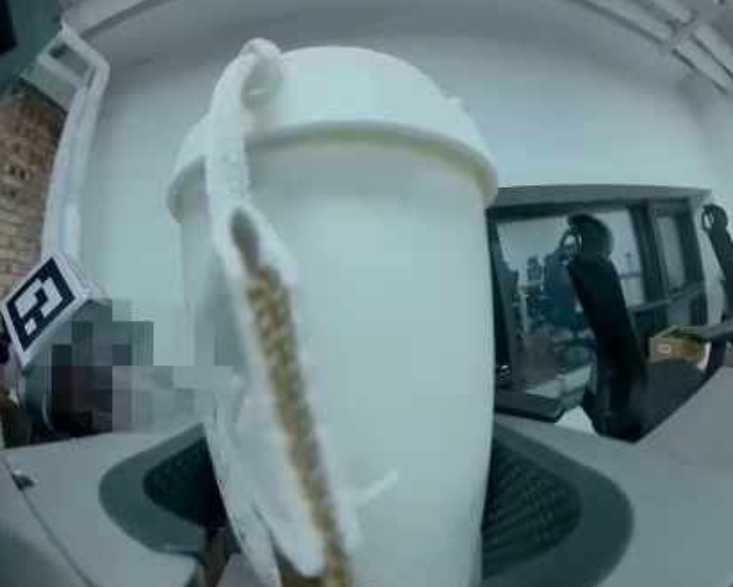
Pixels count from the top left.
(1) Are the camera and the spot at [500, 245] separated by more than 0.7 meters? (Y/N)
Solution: Y.
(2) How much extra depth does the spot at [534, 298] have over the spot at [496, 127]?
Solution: 0.283 meters.
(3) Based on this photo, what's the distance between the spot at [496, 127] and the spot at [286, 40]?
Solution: 1.207 meters.
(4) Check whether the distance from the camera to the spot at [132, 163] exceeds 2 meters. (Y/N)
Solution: N.
